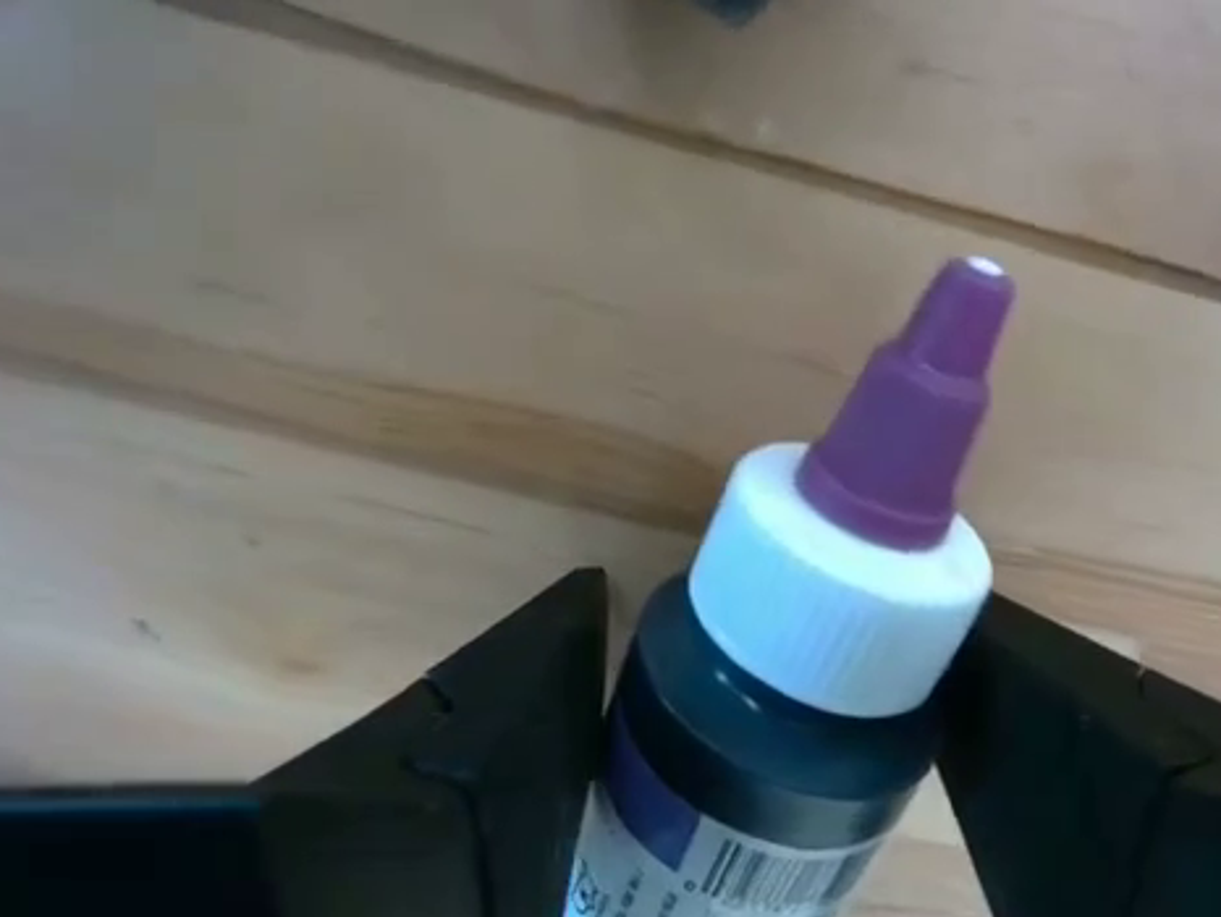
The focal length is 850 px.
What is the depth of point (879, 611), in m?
0.07
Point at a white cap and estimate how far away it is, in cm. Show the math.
Position in the image: (837, 614)
Endpoints: (708, 530), (958, 645)
Span in the image = √((958 − 708)² + (645 − 530)²) = 275 px
Actual span ≈ 2.6 cm
Depth = focal length × actual span ÷ span in the image = 850 × 2.6 ÷ 275 = 8.0 cm
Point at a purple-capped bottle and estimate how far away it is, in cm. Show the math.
Position in the image: (771, 724)
Endpoints: (691, 573), (949, 659)
Span in the image = √((949 − 691)² + (659 − 573)²) = 272 px
Actual span ≈ 2.6 cm
Depth = focal length × actual span ÷ span in the image = 850 × 2.6 ÷ 272 = 8.1 cm
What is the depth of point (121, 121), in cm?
8.1
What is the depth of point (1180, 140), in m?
0.08
